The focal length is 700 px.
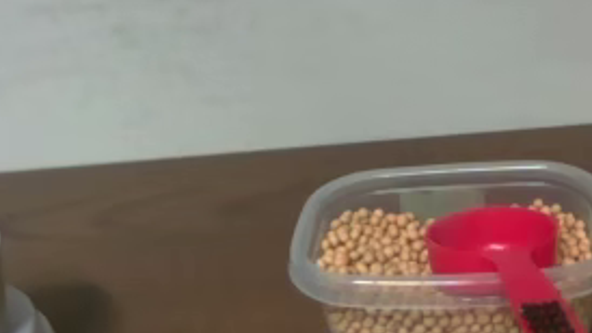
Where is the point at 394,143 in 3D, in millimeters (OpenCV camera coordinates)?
(88, -19, 618)

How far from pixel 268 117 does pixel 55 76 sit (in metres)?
0.186

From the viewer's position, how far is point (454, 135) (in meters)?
0.619

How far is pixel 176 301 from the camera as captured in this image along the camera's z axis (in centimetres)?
44.4

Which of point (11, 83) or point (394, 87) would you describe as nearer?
point (394, 87)

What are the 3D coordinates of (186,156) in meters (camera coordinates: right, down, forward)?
(-0.096, -0.007, 0.657)

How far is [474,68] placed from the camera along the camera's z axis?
59.5 centimetres

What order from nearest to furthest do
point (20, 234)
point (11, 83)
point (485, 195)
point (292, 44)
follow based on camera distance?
1. point (485, 195)
2. point (20, 234)
3. point (292, 44)
4. point (11, 83)

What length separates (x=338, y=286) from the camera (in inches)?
12.07

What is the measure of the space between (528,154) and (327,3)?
20.6 cm

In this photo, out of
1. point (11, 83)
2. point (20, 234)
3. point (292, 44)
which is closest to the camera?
point (20, 234)

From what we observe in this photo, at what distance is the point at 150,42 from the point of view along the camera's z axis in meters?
0.618

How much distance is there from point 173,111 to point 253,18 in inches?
4.41

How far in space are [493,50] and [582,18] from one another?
7.6 cm

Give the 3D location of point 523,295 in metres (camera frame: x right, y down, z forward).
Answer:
(0.090, 0.050, 0.265)

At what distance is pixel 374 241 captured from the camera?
0.370 m

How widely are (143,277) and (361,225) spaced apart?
0.567 ft

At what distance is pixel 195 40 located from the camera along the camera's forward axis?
2.010ft

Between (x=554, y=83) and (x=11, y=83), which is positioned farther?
(x=11, y=83)

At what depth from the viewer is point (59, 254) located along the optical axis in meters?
0.526

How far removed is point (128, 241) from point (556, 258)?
0.318 metres

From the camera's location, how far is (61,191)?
628 millimetres

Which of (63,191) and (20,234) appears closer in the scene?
(20,234)
